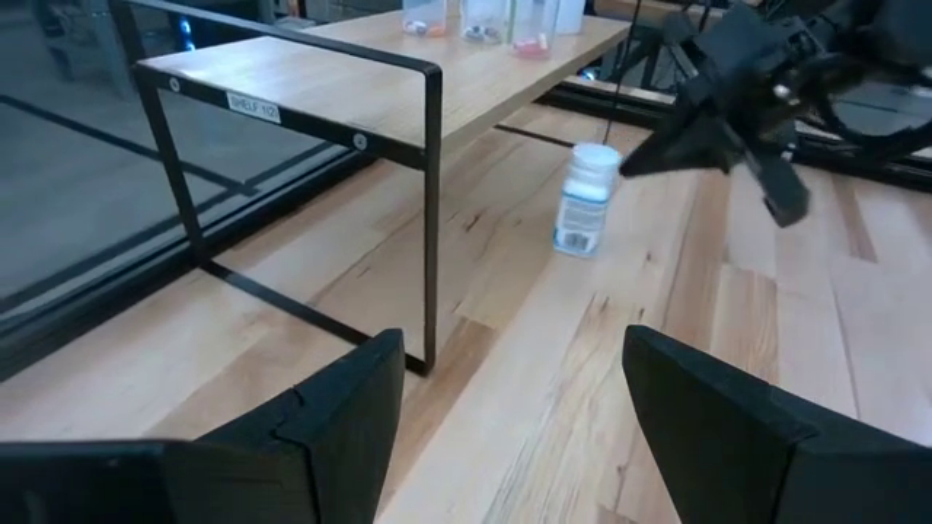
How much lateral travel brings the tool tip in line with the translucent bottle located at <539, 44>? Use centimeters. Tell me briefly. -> Something like 3.9 cm right.
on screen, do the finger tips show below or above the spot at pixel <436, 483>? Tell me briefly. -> The finger tips appear above the spot at pixel <436, 483> in the frame.
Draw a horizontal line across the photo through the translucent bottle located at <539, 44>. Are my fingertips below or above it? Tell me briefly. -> The fingertips appear below the translucent bottle located at <539, 44> in the photo.
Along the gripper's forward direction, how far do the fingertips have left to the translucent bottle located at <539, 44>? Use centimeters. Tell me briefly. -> Roughly 27.8 cm ahead of the tips.
